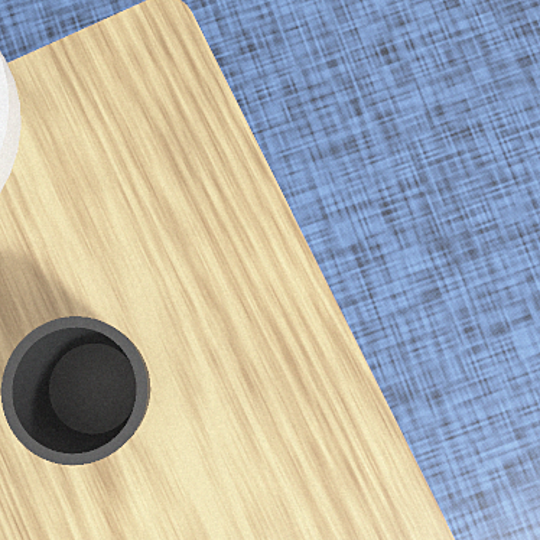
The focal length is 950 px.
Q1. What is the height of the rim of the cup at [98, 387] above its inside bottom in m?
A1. 0.054 m

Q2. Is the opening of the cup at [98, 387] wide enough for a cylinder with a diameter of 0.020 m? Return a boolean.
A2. true

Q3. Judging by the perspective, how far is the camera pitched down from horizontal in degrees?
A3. 82°

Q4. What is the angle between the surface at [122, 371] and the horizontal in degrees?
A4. 0°

